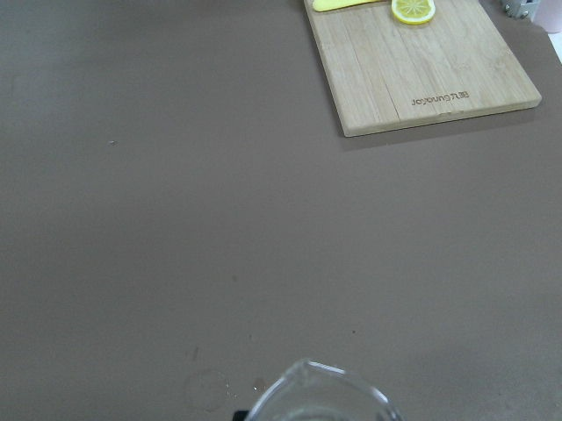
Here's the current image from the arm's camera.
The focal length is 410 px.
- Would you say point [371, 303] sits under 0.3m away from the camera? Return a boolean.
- False
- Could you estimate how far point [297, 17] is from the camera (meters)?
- 0.598m
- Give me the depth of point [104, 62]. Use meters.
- 0.569m
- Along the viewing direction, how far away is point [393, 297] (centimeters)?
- 38.8cm
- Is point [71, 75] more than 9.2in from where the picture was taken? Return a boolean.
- True
